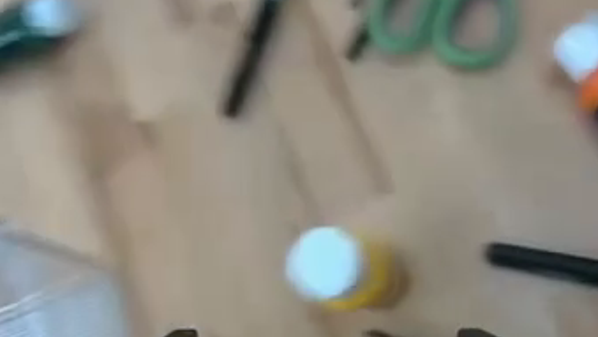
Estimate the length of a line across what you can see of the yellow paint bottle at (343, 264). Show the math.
True size ≈ 2.8 cm
Edge pixels: (328, 307), (355, 234)
Apparent size = √((355 − 328)² + (307 − 234)²) = 78 px
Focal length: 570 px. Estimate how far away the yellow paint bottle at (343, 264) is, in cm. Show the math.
Distance = focal length × true size / apparent size = 570 × 2.8 / 78 = 20.5 cm
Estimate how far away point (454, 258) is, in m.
0.285
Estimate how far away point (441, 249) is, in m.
0.288
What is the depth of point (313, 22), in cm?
32.6
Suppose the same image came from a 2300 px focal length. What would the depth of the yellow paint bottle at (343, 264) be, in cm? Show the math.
Distance = focal length × true size / apparent size = 2300 × 2.8 / 78 = 82.6 cm
